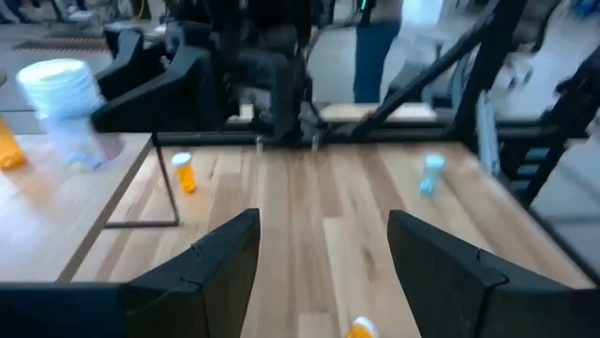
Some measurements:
**Question:** How far is it, along the gripper's heading, from the fingertips to the orange bottle at pixel (17, 159) (cm)? Roughly is fine. Answer in JSON.
**Answer:** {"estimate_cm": 18}

**Question:** Estimate the left/right move needed to align the gripper with the orange bottle at pixel (17, 159). Answer in cm. Roughly is fine. Answer in JSON. Positive means right.
**Answer:** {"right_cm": -29}

